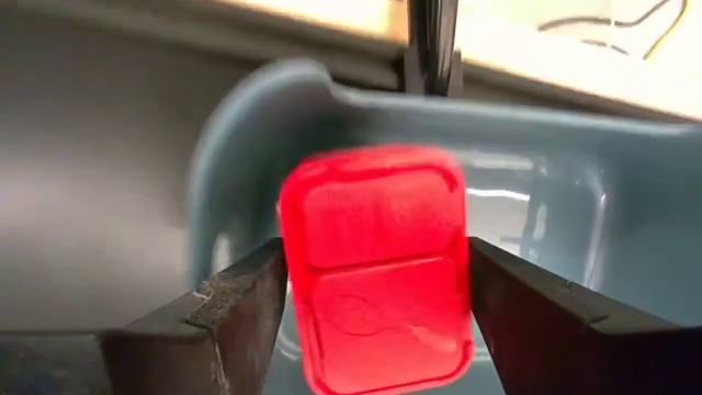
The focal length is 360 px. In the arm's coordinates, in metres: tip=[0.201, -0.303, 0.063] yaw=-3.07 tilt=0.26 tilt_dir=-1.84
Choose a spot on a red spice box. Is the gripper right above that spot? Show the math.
Red spice box: pixel (376, 269)
Going straight down, the gripper lands at: (383, 254)
Offset right in the image ≈ -0.005 m
Offset up in the image ≈ 0.000 m
Image right, in the arm's axes = (cos(yaw), sin(yaw)) = (cos(-3.07), sin(-3.07)) = (-0.997, -0.072)
Image up, in the arm's axes = (-sin(yaw), cos(yaw)) = (0.072, -0.997)
Move = offset right × image right + offset up × image up = -0.005 × (-0.997, -0.072) + 0.000 × (0.072, -0.997) = (0.005, 0.000) m
Target = tip + move = (0.201, -0.303) + (0.005, 0.000) = (0.206, -0.303) m
Length of the move = √(0.005² + 0.000²) = 0.005 m
Lined up (within 0.02 m)? 0.005 < 0.02, so yes
